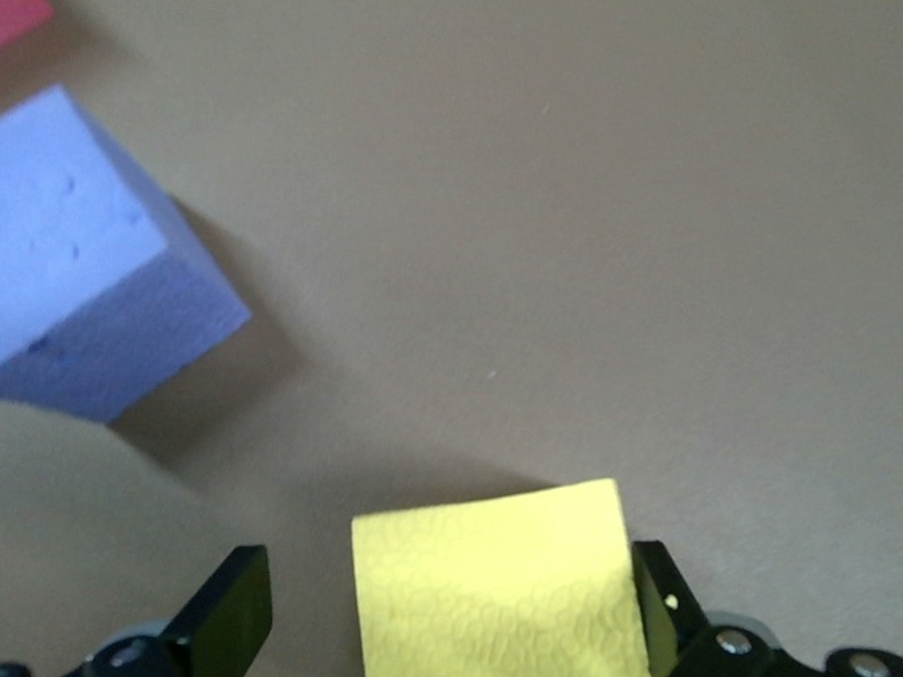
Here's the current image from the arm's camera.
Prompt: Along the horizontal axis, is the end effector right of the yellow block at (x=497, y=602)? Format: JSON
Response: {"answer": false}

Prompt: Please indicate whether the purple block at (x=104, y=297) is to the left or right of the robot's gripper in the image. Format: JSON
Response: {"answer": "left"}

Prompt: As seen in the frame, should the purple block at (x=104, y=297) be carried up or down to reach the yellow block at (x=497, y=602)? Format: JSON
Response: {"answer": "down"}

